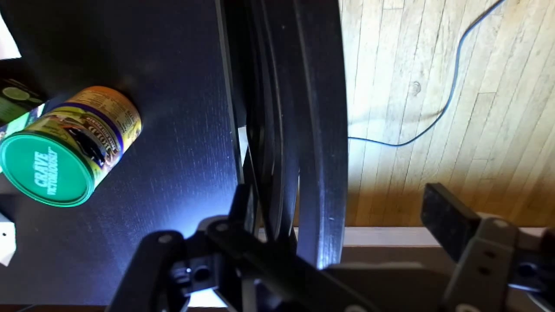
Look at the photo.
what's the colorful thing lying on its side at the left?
it's a can with a green lid.
Distance from camera: which is greater, the spot at (499, 251) or the point near (45, 168)?
The point near (45, 168).
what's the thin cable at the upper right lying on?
the wooden floor
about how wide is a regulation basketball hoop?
18 inches (about 46 cm)
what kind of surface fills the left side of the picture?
a dark, smooth tabletop
Need the farther of the spot at (488, 161) and the spot at (138, 230) from the camera.
The spot at (488, 161).
Tell me if the spot at (498, 177) is nearer to the camera than 290 cm. Return a boolean.
True
